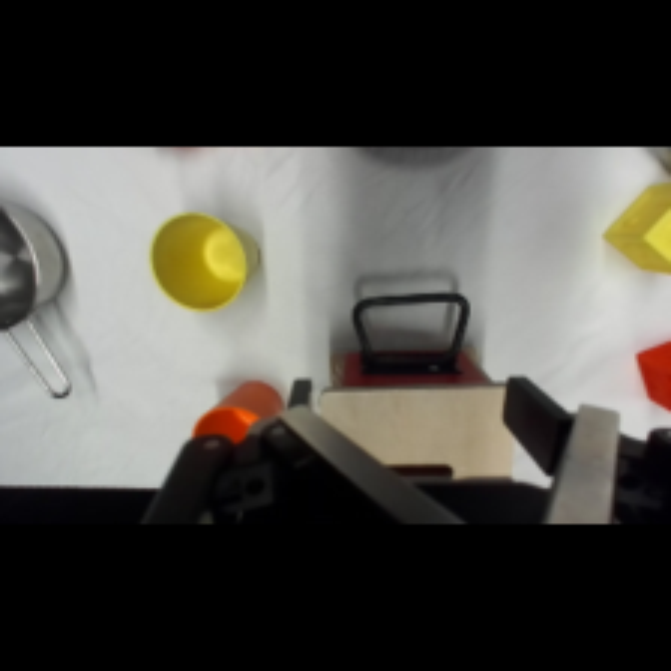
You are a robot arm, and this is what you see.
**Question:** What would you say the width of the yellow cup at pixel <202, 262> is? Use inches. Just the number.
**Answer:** 3.7

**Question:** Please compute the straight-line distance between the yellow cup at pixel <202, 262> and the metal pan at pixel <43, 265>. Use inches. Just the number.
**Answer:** 5.7

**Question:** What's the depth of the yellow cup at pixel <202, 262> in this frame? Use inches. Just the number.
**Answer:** 14.5

